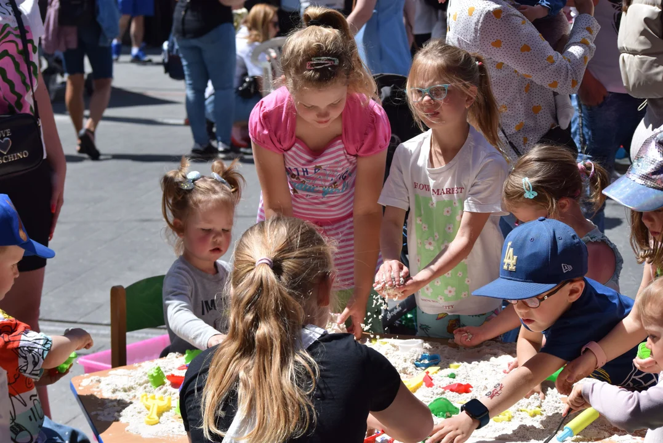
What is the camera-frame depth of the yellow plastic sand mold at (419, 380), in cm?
237.1
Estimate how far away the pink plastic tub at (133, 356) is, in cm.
306.2
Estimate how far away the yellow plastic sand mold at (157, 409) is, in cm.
228.7
